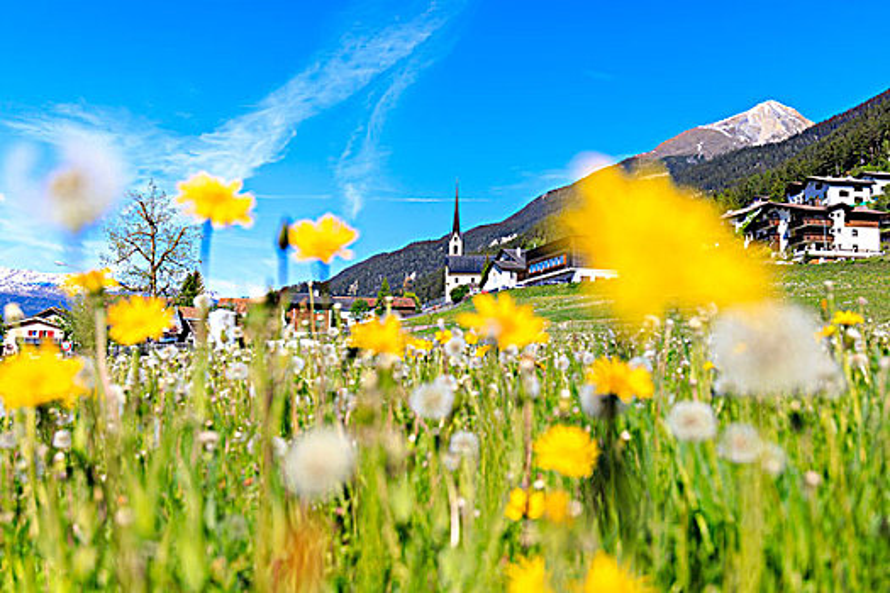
The estimated depth of the spot at pixel (597, 232) from the camera is 231 mm.
The camera is separated from the white dandelion seed head near (768, 351) by 241 mm.
The spot at pixel (880, 505) lies at roughly 246 mm from the camera.
